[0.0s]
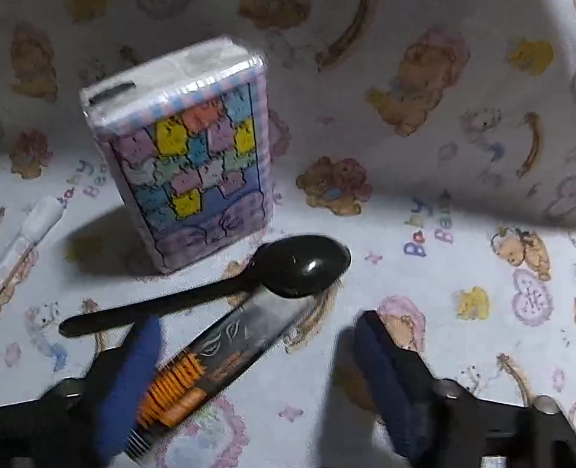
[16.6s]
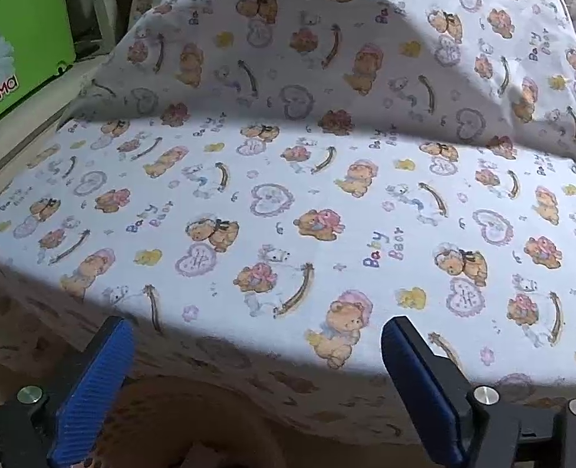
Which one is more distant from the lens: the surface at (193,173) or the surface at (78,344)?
The surface at (78,344).
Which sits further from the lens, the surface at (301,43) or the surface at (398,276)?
The surface at (301,43).
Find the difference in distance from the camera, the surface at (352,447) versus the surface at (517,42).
21.8 cm.
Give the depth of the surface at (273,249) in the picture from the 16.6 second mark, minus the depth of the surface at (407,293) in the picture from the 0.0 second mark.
9.3 cm.
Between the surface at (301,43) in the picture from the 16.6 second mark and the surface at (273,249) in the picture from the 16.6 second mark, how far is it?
18.5 cm.
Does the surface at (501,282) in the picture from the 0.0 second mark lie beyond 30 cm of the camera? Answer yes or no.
No.
